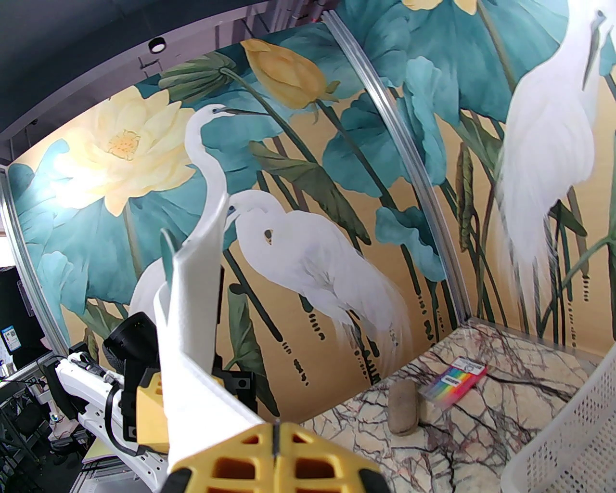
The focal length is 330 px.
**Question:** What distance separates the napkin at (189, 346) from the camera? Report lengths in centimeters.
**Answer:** 12.4 cm.

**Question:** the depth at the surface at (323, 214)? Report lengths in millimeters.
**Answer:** 743 mm.

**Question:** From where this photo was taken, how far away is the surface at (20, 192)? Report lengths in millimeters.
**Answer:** 630 mm.

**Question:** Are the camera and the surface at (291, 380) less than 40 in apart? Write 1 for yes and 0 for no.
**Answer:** 1

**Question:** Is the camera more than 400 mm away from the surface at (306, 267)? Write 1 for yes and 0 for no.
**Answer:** 1

